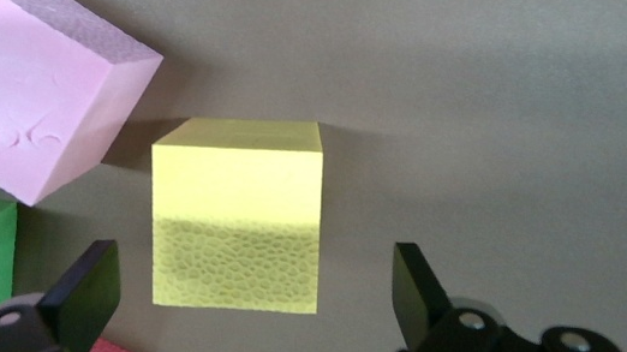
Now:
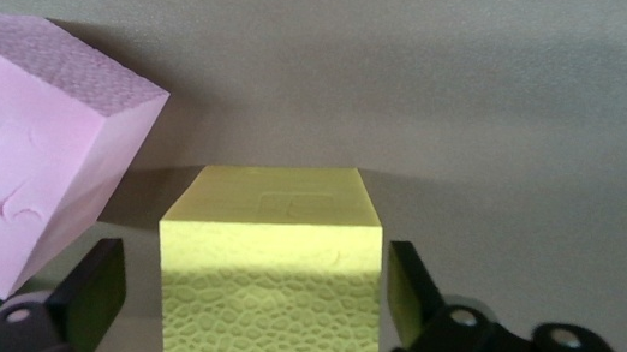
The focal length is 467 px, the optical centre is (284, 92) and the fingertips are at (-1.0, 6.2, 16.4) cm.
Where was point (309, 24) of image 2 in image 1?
[280, 2]
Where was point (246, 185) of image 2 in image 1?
[223, 128]
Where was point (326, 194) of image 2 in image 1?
[286, 135]
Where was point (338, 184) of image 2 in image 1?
[297, 130]
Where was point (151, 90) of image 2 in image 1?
[148, 52]
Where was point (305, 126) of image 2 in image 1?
[275, 87]
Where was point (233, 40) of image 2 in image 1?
[217, 13]
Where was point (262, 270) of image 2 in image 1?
[230, 188]
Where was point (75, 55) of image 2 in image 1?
[86, 21]
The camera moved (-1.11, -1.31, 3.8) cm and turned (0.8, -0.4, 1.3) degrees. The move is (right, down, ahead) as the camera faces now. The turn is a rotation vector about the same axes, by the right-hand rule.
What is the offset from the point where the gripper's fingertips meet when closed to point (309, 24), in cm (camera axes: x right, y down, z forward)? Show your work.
In image 1: (280, 2)
Lens distortion: small
Without the rotation = (280, 2) rotated by (-0.8, 0.4, -1.3) degrees = (281, 9)
Shift in x = 281 - 309 = -28 px
Pixels from centre = 281 - 284 = -3 px
Depth = (focal length × move right - pixels from centre × move ahead) / shift = (467 × (-1.11) - (-3) × 3.8) / (-28) = (-518.37 - (-11.4)) / (-28) = -506.97 / (-28) = 18.1 cm
Right of the camera = (x - centre x) × depth / focal length = (309 - 284) × 18.1 / 467 = 1.0 cm
Down from the camera = (y - centre y) × depth / focal length = (24 - 92) × 18.1 / 467 = -2.6 cm
Offset = (right, down, depth) - fingertips = (1.0, -2.6, 18.1) - (-1.0, 6.2, 16.4) = (2.0, -8.8, 1.7) cm
Would closing now pinch that exact spot? no
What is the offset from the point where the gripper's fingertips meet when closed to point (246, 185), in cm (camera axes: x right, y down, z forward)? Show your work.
In image 1: (223, 128)
Lens distortion: small
Without the rotation = (223, 128) rotated by (-0.8, 0.4, -1.3) degrees = (227, 136)
Shift in y = 136 - 185 = -49 px
Pixels from centre = 136 - 92 = 44 px
Depth = (focal length × move down - pixels from centre × move ahead) / shift = (467 × (-1.31) - 44 × 3.8) / (-49) = (-611.77 - 167.2) / (-49) = -778.97 / (-49) = 15.9 cm
Right of the camera = (x - centre x) × depth / focal length = (246 - 284) × 15.9 / 467 = -1.3 cm
Down from the camera = (y - centre y) × depth / focal length = (185 - 92) × 15.9 / 467 = 3.2 cm
Offset = (right, down, depth) - fingertips = (-1.3, 3.2, 15.9) - (-1.0, 6.2, 16.4) = (-0.3, -3.0, -0.5) cm
Would closing now pinch that exact spot? no
